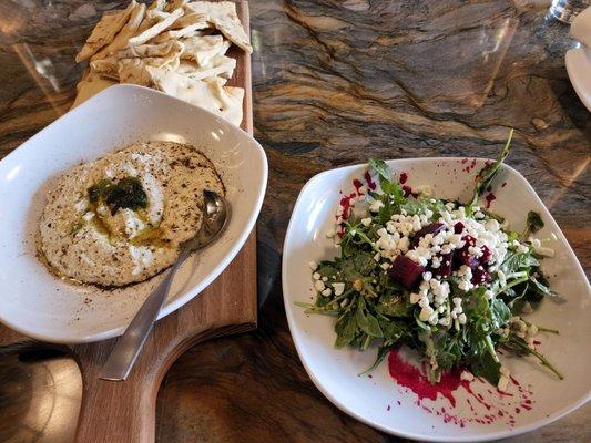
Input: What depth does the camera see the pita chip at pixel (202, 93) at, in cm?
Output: 60.8
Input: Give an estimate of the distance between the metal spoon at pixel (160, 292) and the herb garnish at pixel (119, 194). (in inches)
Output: 3.6
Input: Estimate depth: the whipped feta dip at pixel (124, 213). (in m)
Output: 0.495
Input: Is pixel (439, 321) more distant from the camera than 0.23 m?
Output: Yes.
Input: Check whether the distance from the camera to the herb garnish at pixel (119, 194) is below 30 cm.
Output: No.
